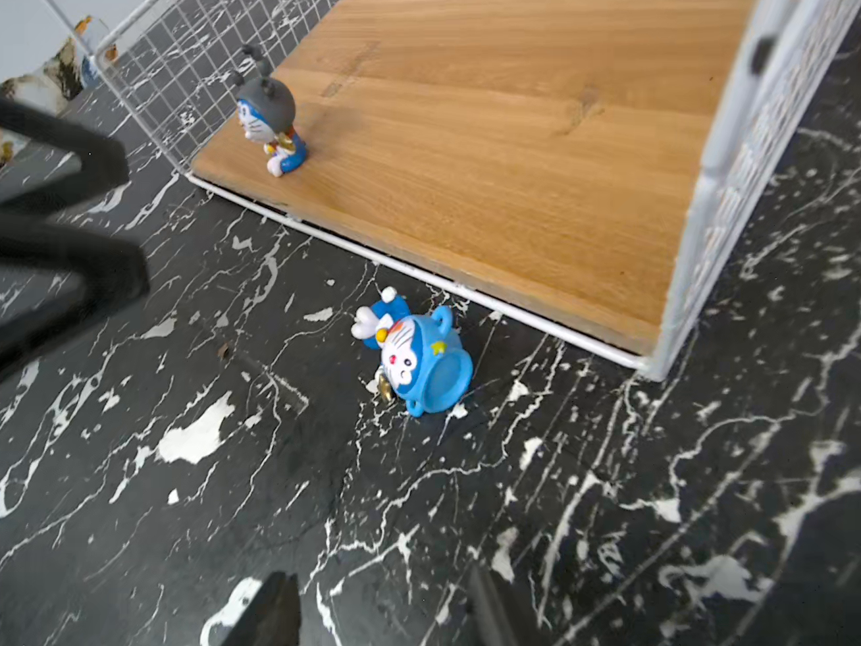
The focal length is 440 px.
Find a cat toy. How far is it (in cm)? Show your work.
Pixel: (265, 100)
Edges: (239, 120), (293, 97)
Size in the image = √((293 - 239)² + (120 - 97)²) = 59 px
Actual size ≈ 2.9 cm
Depth = focal length · actual size / size in the image = 440 · 2.9 / 59 = 21.6 cm
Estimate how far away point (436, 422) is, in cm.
16.2
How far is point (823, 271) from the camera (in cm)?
14.0
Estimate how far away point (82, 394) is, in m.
0.240
